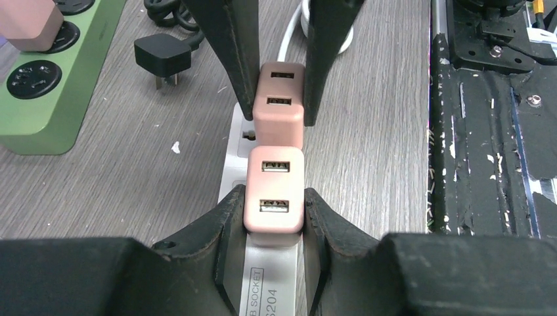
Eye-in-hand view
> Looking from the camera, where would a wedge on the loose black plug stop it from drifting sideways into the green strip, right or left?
Left
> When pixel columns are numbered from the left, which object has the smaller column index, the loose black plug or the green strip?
The green strip
